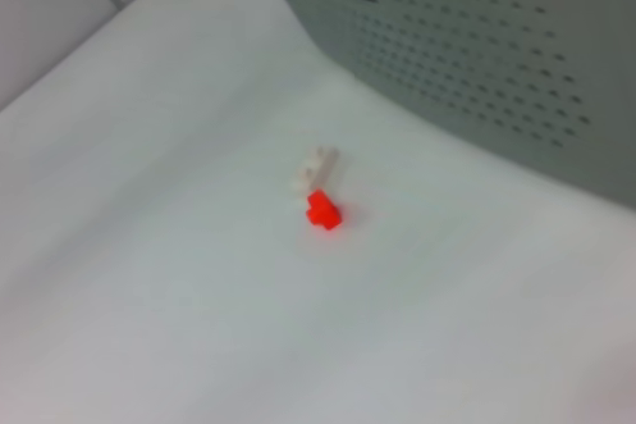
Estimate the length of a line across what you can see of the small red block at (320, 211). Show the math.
Real size ~ 2.1 cm
Endpoints: (308, 196), (334, 227)
Size in pixels = sqrt((334 - 308)**2 + (227 - 196)**2) = 40 px
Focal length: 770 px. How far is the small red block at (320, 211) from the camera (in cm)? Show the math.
Distance from the camera = focal length * real size / size in pixels = 770 * 2.1 / 40 = 40.4 cm
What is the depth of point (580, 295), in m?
0.309
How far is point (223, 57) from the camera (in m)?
0.605
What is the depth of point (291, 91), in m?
0.520
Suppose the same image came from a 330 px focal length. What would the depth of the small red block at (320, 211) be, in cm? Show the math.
Distance from the camera = focal length * real size / size in pixels = 330 * 2.1 / 40 = 17.3 cm
